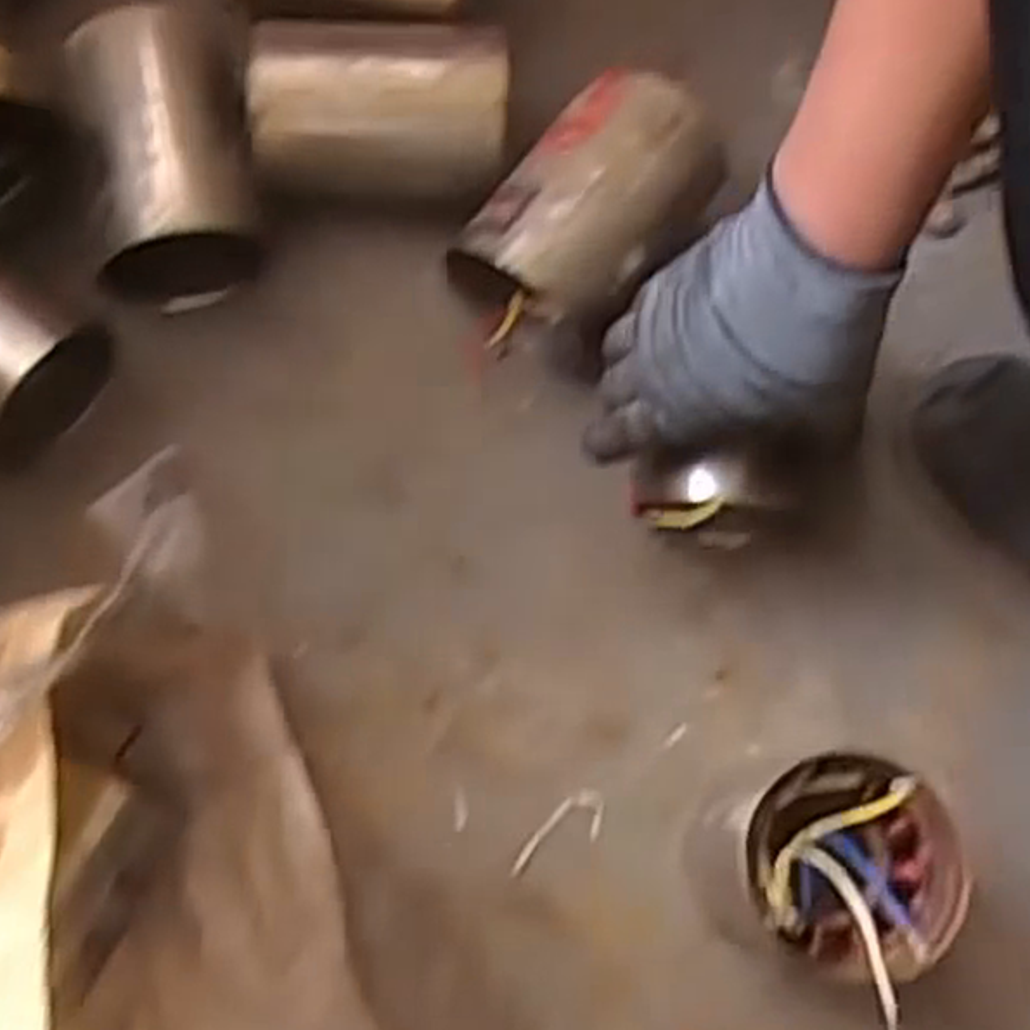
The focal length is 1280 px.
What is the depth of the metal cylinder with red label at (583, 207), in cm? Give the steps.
Edges: (697, 95), (489, 341)
Physical span ≈ 17.3 cm
Span in the image = √((697 - 489)² + (341 - 95)²) = 322 px
Distance from the camera = focal length · physical span / span in the image = 1280 · 17.3 / 322 = 68.8 cm
